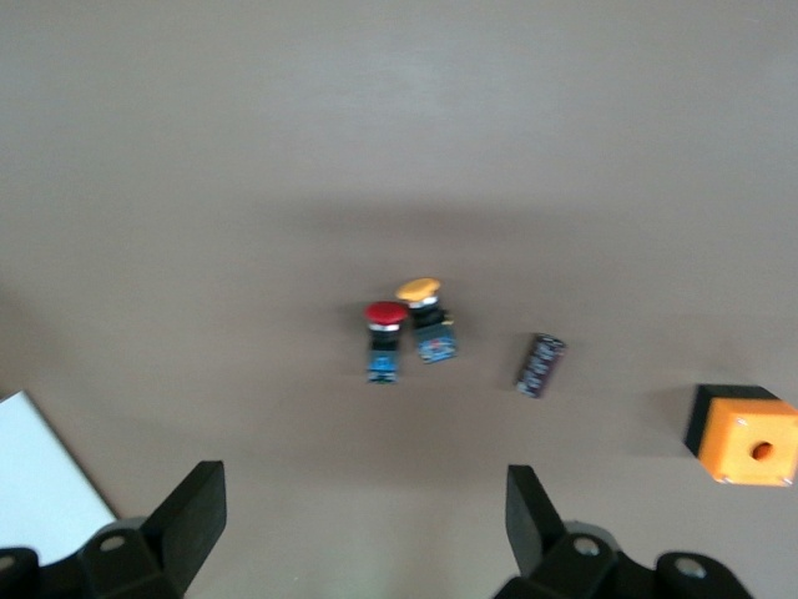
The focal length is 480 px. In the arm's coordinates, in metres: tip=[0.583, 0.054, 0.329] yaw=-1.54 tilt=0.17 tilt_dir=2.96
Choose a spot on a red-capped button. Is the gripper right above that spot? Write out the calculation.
Red-capped button: at (383, 312)
Spot straight below the gripper: (399, 269)
Error right in the picture ≈ -0.015 m
Error up in the picture ≈ -0.037 m
Picture right, in the arm's axes = (cos(yaw), sin(yaw)) = (cos(-1.54), sin(-1.54)) = (0.031, -1.000)
Picture up, in the arm's axes = (-sin(yaw), cos(yaw)) = (1.000, 0.031)
Move = error right × picture right + error up × picture up = -0.015 × (0.031, -1.000) + (-0.037) × (1.000, 0.031) = (-0.037, 0.014) m
Target = tip + move = (0.583, 0.054) + (-0.037, 0.014) = (0.546, 0.068) m
Length of the move = √((-0.037)² + 0.014²) = 0.040 m
Lined up (within 0.02 m)? 0.040 ≥ 0.02, so no
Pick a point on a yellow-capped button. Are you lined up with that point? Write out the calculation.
Yellow-capped button: at (417, 290)
Spot straight below the gripper: (399, 269)
Error right in the picture ≈ 0.018 m
Error up in the picture ≈ -0.015 m
Picture right, in the arm's axes = (cos(yaw), sin(yaw)) = (cos(-1.54), sin(-1.54)) = (0.031, -1.000)
Picture up, in the arm's axes = (-sin(yaw), cos(yaw)) = (1.000, 0.031)
Move = error right × picture right + error up × picture up = 0.018 × (0.031, -1.000) + (-0.015) × (1.000, 0.031) = (-0.014, -0.018) m
Target = tip + move = (0.583, 0.054) + (-0.014, -0.018) = (0.569, 0.036) m
Length of the move = √((-0.014)² + (-0.018)²) = 0.023 m
Lined up (within 0.02 m)? 0.023 ≥ 0.02, so no
